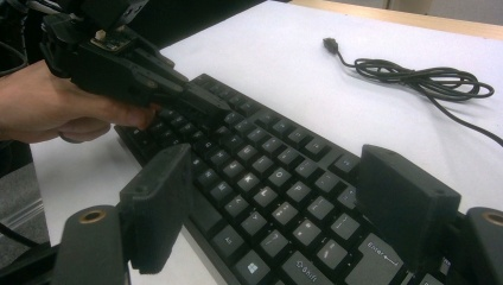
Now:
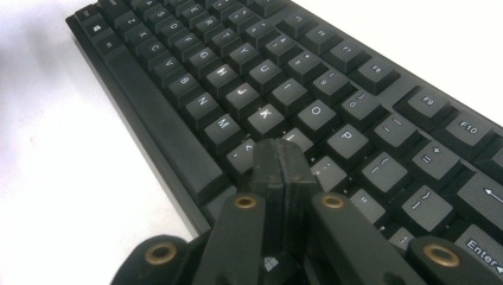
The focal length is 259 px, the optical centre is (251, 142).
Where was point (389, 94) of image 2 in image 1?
[325, 161]
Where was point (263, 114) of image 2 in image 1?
[247, 179]
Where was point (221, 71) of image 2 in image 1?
[219, 154]
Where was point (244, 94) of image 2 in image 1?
[235, 168]
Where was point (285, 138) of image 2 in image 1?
[260, 193]
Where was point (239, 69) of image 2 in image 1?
[230, 152]
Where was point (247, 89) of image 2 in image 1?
[236, 164]
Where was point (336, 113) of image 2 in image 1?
[291, 175]
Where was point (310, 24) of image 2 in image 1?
[275, 120]
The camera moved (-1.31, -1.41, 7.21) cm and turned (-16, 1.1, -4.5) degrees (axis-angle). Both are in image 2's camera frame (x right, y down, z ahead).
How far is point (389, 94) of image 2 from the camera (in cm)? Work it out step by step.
Same point in image 1: (325, 161)
Lens distortion: small
Without the rotation = (325, 161) rotated by (16, -1.1, 4.5) degrees = (322, 94)
Disparity in x = 322 - 389 = -67 px
Pixels from centre = 322 - 251 = 71 px
Depth = (focal length * move right - pixels from centre * move ahead) / disparity = (259 * (-1.31) - 71 * 7.21) / (-67) = (-339.29 - 511.91) / (-67) = -851.2 / (-67) = 12.7 cm
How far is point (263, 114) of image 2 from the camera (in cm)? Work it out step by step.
Same point in image 1: (247, 179)
Lens distortion: small
Without the rotation = (247, 179) rotated by (16, -1.1, 4.5) degrees = (242, 106)
Disparity in x = 242 - 263 = -21 px
Pixels from centre = 242 - 251 = -9 px
Depth = (focal length * move right - pixels from centre * move ahead) / disparity = (259 * (-1.31) - (-9) * 7.21) / (-21) = (-339.29 - (-64.89)) / (-21) = -274.4 / (-21) = 13.1 cm
